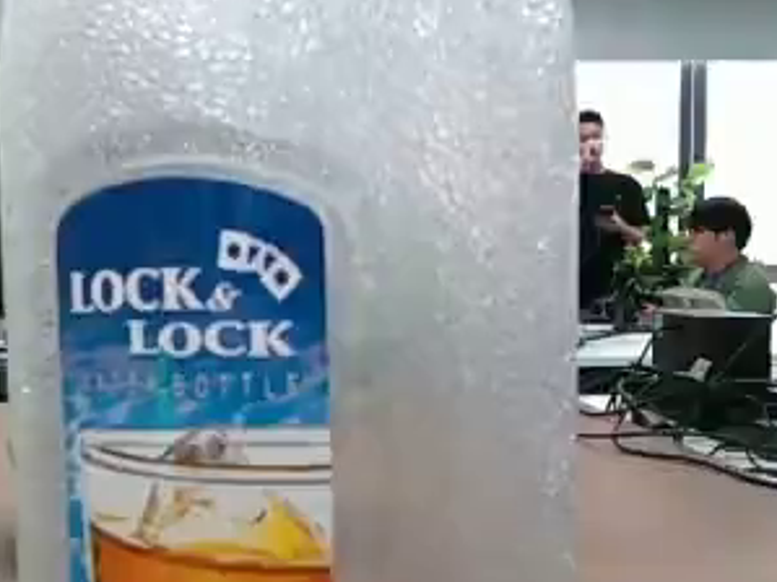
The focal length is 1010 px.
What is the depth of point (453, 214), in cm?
12.9
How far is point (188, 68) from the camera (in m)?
0.12
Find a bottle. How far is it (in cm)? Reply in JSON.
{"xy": [289, 71], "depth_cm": 12.1}
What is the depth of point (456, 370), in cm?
13.0
